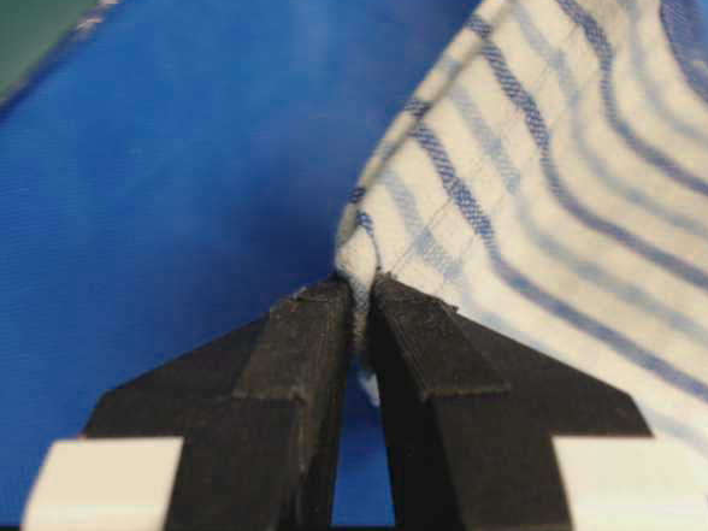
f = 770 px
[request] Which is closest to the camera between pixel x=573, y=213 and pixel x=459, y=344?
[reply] Pixel x=459, y=344.
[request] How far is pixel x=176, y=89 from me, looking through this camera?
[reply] 231mm.
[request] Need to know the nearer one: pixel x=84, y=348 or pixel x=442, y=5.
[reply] Pixel x=84, y=348.
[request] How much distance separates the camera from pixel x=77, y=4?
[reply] 239mm.
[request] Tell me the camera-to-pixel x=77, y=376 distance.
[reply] 195mm.
